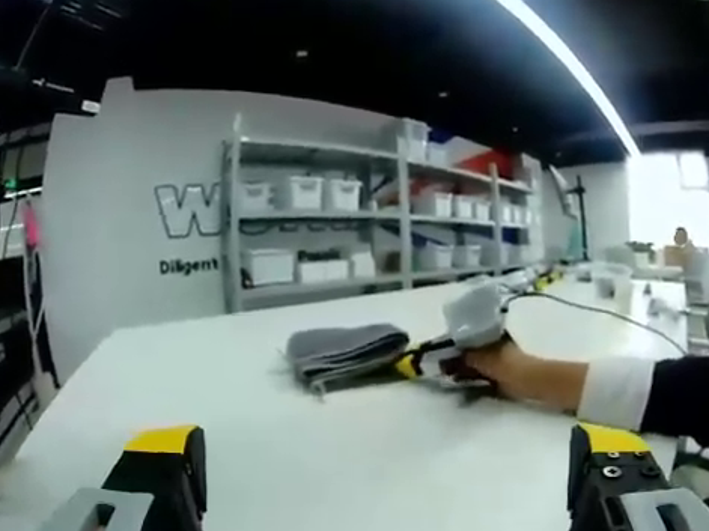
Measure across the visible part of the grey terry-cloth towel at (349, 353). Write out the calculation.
True size ≈ 17.6 cm
Edge pixels: (290, 362), (406, 346)
Size in pixels = √((406 − 290)² + (362 − 346)²) = 117 px
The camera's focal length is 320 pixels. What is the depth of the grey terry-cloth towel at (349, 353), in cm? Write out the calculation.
Distance from the camera = focal length × true size / size in pixels = 320 × 17.6 / 117 = 48.1 cm
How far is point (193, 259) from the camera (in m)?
2.341
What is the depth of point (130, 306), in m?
1.990
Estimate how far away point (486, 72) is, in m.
2.639
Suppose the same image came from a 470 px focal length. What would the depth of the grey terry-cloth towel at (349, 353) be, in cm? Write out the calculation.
Distance from the camera = focal length × true size / size in pixels = 470 × 17.6 / 117 = 70.7 cm
